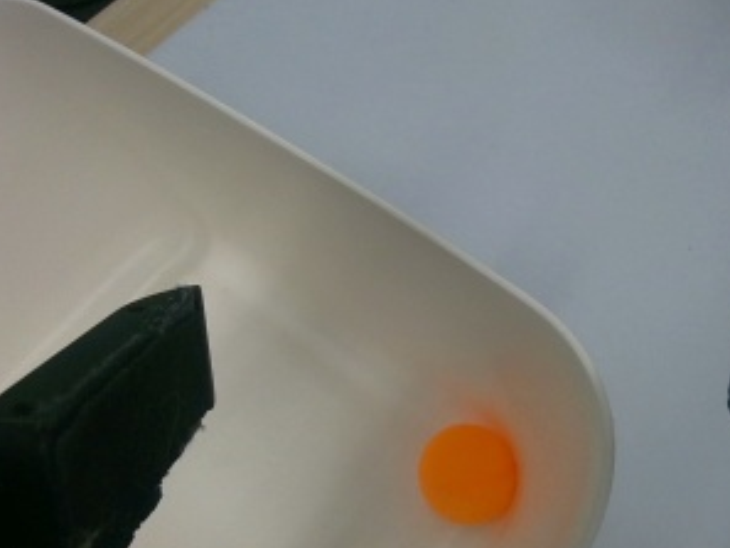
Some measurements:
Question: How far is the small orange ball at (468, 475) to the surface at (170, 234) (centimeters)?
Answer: around 20.7 cm

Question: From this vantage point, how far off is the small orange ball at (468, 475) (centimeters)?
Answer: around 22.2 cm

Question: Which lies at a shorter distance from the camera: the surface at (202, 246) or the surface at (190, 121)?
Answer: the surface at (190, 121)

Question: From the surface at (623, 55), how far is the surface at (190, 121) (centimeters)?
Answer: around 28.8 cm

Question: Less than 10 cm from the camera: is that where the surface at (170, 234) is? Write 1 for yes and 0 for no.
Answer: 0

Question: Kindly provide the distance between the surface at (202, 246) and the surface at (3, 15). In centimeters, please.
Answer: around 13.8 cm

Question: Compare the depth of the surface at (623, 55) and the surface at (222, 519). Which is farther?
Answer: the surface at (623, 55)

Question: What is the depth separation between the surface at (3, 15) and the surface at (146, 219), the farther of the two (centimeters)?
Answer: around 10.8 cm

